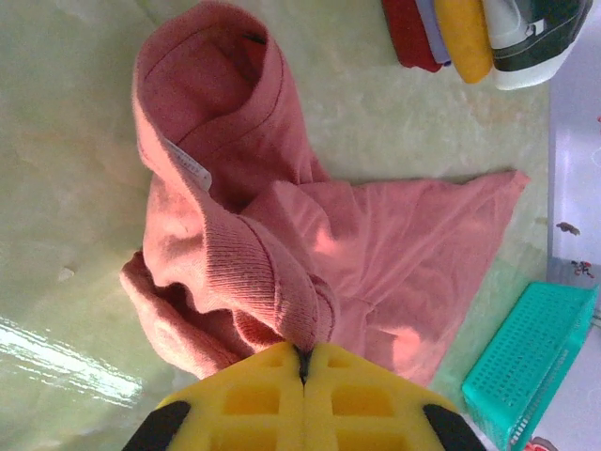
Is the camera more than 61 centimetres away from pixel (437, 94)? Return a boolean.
False
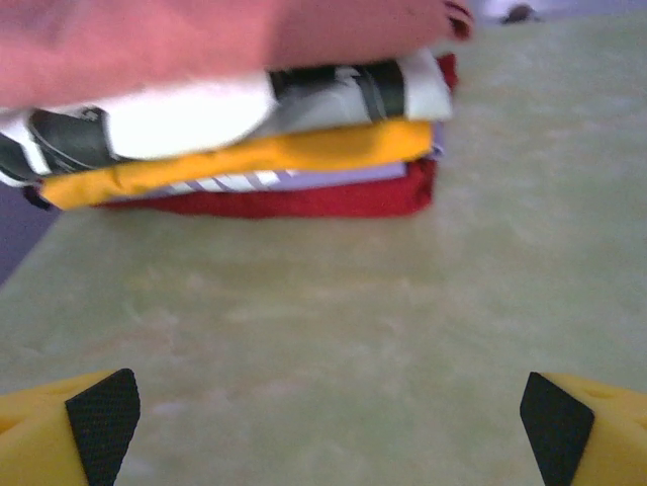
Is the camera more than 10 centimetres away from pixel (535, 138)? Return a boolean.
True
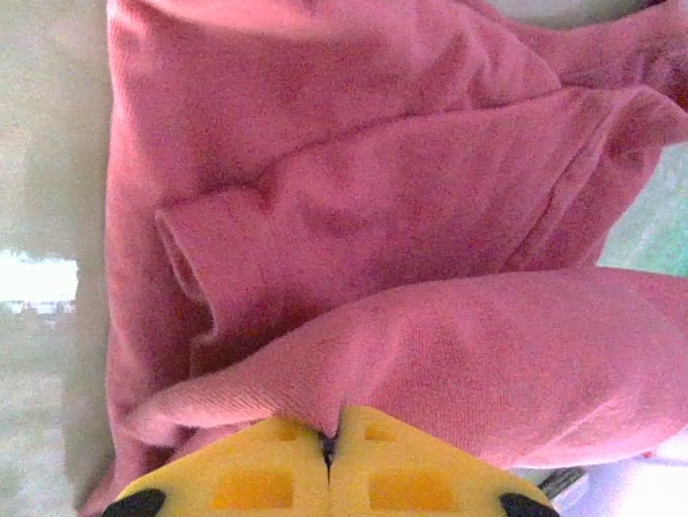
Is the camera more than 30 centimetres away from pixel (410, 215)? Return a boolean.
False
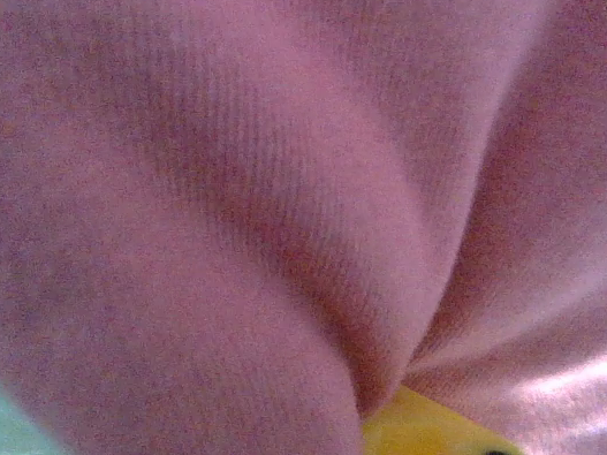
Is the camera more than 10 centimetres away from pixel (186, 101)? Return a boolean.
False
